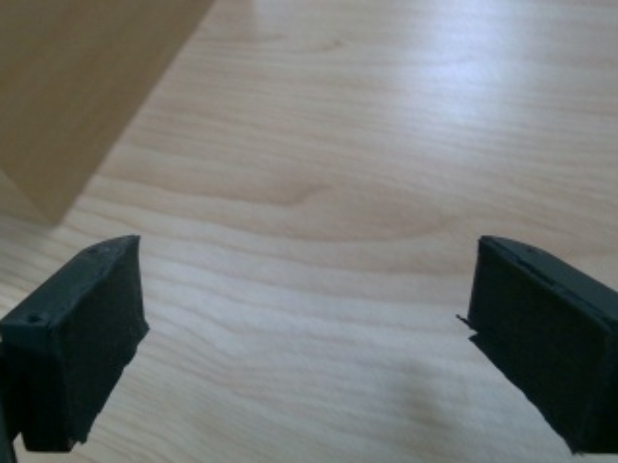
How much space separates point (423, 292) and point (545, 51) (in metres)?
0.144

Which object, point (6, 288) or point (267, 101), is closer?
point (6, 288)

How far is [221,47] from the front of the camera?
0.729ft

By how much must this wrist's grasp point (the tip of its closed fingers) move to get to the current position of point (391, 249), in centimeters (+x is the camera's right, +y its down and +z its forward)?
(3.0, 0.0, 4.0)

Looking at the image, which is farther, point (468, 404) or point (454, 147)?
point (454, 147)

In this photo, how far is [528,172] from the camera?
0.170 meters

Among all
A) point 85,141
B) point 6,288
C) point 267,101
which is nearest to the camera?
point 6,288

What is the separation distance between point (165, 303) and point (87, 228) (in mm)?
50

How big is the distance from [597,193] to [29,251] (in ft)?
0.712

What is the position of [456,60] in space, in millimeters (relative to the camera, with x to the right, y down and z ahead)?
(70, -82, 208)

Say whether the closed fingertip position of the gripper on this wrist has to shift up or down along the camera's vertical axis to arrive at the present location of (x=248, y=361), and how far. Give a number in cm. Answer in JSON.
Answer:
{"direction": "down", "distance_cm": 3.5}

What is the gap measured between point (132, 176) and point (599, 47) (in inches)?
8.79

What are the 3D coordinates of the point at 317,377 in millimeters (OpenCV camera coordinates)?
(2, 45, 129)

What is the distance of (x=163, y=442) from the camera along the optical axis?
11.9 cm

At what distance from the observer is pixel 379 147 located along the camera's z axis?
0.179m

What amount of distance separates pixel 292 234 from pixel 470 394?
77 millimetres

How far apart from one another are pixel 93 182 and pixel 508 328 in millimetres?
165

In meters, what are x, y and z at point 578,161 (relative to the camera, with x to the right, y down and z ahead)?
(0.104, -0.027, 0.172)

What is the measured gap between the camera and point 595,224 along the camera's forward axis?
0.513 feet

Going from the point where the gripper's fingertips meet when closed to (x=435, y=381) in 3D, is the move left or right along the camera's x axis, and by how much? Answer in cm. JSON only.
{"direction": "right", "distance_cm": 3.9}

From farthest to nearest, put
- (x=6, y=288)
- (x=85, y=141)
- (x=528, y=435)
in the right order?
(x=85, y=141) > (x=6, y=288) > (x=528, y=435)

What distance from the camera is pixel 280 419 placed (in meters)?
0.123

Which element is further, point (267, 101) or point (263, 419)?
point (267, 101)

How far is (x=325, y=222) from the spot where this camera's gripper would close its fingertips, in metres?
0.048

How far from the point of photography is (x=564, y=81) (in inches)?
7.73

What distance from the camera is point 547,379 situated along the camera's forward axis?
0.246 feet

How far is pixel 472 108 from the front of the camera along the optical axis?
7.46 inches
